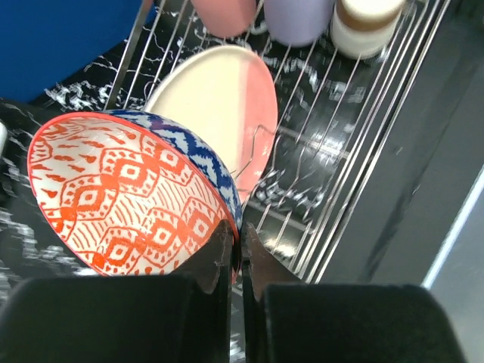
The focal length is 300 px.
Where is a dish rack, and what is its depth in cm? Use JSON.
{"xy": [340, 103], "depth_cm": 39.7}
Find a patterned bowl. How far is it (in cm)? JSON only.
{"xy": [125, 198], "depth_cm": 18.6}
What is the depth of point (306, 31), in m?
0.358
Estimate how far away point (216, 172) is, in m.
0.128
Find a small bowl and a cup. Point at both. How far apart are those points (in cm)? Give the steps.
Small bowl: pixel (184, 140), depth ≈ 12.1 cm
Cup: pixel (296, 23), depth ≈ 34.1 cm
Offset in the image plane ≈ 19.1 cm
Depth offset = 34.1 - 12.1 = 22.0 cm
Total distance = √(offset in the image plane² + depth offset²) = √(19.1² + 22.0²) = 29.1 cm
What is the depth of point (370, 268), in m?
0.393
